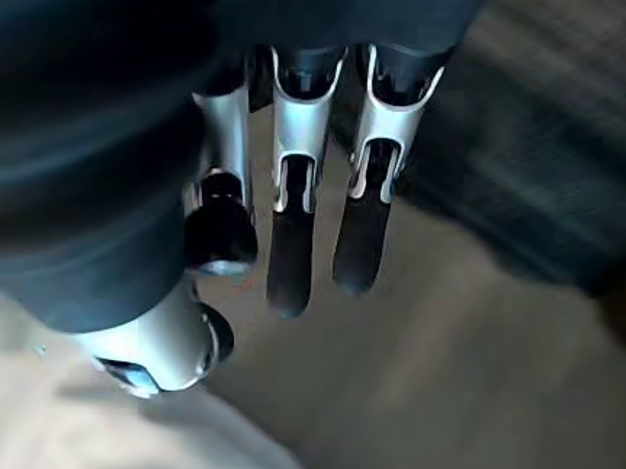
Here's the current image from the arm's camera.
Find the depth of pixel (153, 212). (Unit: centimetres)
6 centimetres.
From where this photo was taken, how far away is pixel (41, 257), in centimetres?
6 centimetres.
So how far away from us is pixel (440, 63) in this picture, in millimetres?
107 millimetres.
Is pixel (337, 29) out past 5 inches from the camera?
Nope.
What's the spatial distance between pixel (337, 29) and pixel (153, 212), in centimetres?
4 centimetres.
